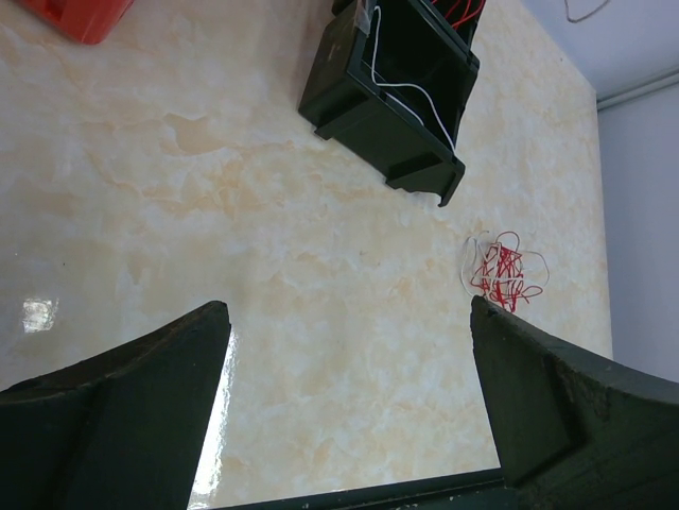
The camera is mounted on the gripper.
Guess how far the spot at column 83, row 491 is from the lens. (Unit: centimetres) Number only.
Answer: 7.2
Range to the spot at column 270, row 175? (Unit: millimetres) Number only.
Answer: 323
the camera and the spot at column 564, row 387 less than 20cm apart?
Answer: Yes.
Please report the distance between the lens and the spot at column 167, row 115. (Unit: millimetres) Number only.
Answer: 278
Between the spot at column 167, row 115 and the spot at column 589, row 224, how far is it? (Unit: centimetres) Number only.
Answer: 73.2
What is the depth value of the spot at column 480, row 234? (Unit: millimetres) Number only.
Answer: 504
